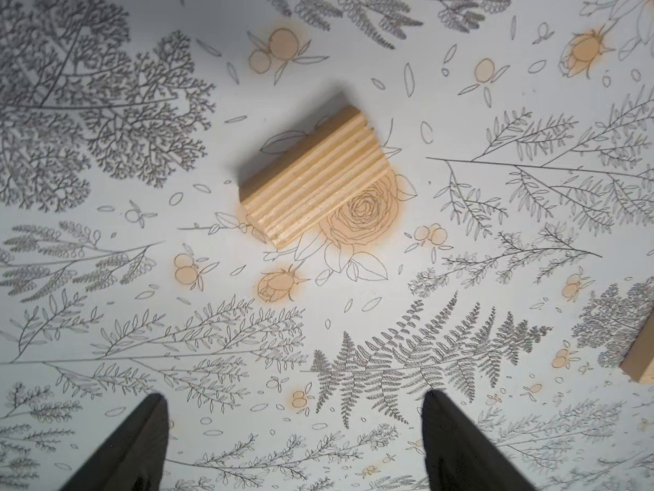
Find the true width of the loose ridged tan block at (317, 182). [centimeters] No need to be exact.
3 centimeters.
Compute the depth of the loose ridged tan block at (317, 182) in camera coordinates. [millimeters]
148 millimeters.
